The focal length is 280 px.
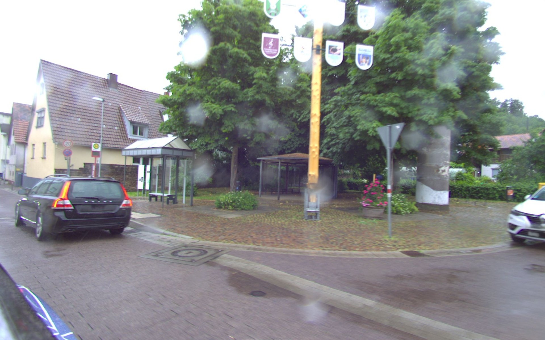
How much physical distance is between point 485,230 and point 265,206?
8.02m

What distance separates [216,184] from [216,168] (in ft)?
4.74

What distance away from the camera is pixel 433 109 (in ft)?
32.5

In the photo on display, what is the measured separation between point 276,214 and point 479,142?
14483mm

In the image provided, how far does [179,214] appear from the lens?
10.2m

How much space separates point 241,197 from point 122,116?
1998cm

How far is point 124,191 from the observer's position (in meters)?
6.67

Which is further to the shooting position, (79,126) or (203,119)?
(79,126)

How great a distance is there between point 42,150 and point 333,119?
23.2 metres

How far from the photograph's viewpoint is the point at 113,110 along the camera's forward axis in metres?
25.8

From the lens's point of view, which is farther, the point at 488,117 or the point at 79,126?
the point at 79,126

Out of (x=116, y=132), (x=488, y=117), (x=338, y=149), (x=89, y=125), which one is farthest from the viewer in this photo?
(x=116, y=132)

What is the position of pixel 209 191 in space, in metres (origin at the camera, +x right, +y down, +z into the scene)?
(-4.60, 1.72, 21.96)

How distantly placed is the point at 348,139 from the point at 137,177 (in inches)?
677

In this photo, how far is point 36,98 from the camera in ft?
80.8

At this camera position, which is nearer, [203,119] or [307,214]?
[307,214]

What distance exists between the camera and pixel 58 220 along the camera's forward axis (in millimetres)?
5702

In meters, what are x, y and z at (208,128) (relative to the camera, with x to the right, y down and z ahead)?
(-2.33, -1.54, 11.01)

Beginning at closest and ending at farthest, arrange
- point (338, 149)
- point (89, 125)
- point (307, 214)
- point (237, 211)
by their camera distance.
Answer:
point (307, 214)
point (237, 211)
point (338, 149)
point (89, 125)

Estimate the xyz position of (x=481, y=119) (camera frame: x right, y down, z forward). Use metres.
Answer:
(10.64, -2.39, 14.12)

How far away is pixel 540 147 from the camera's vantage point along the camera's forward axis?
18.0 meters

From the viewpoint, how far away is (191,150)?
13010mm

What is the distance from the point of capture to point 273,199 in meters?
17.5
